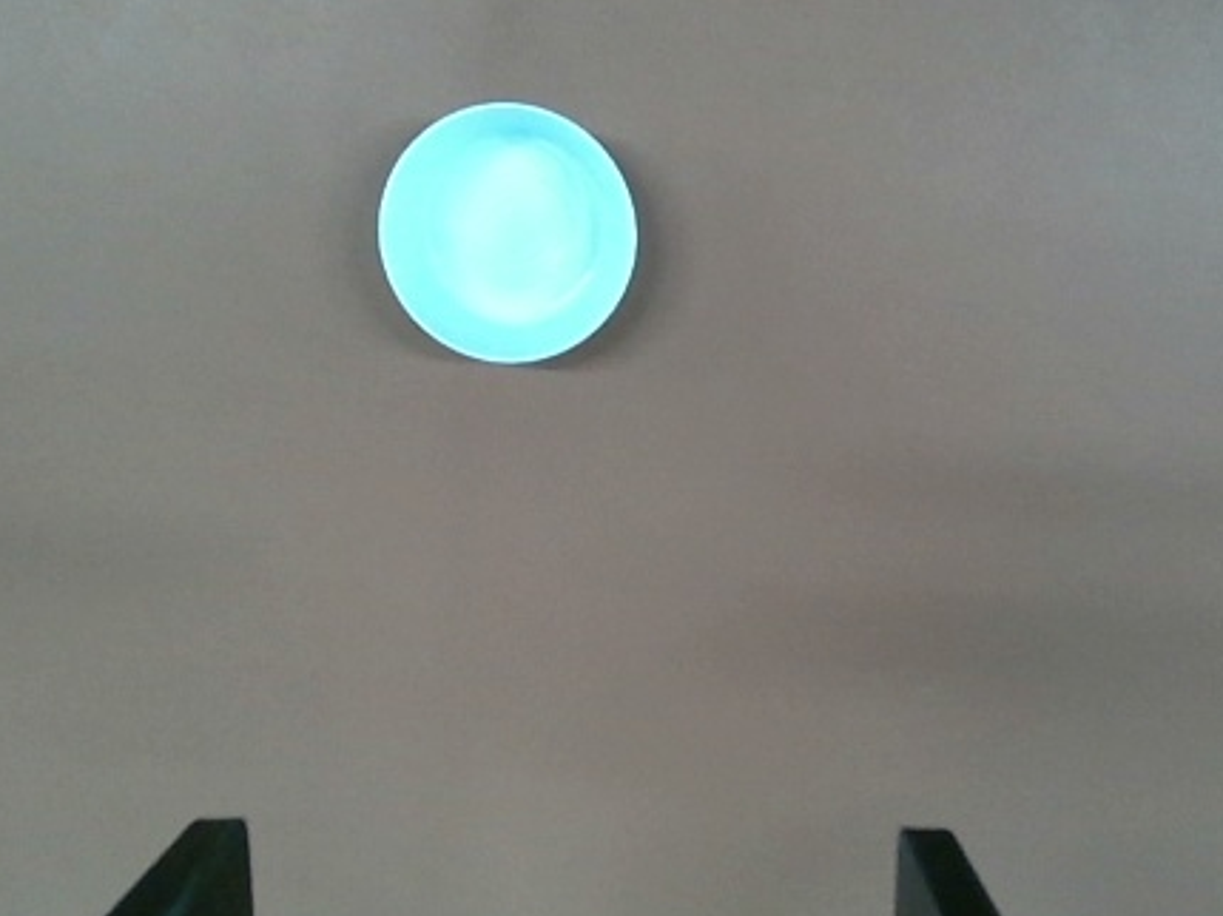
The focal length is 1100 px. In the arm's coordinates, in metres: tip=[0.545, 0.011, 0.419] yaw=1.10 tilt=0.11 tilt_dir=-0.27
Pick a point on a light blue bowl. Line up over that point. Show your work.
Light blue bowl: pixel (507, 226)
Where the gripper would land: (609, 389)
Gap right in the picture ≈ -0.050 m
Gap up in the picture ≈ 0.085 m
Picture right, in the arm's axes = (cos(yaw), sin(yaw)) = (cos(1.10), sin(1.10)) = (0.454, 0.891)
Picture up, in the arm's axes = (-sin(yaw), cos(yaw)) = (-0.891, 0.454)
Move = gap right × picture right + gap up × picture up = -0.050 × (0.454, 0.891) + 0.085 × (-0.891, 0.454) = (-0.098, -0.006) m
Target = tip + move = (0.545, 0.011) + (-0.098, -0.006) = (0.447, 0.005) m
Distance to move = √((-0.098)² + (-0.006)²) = 0.098 m
Lined up before moving (within 0.02 m)? 0.098 ≥ 0.02, so no
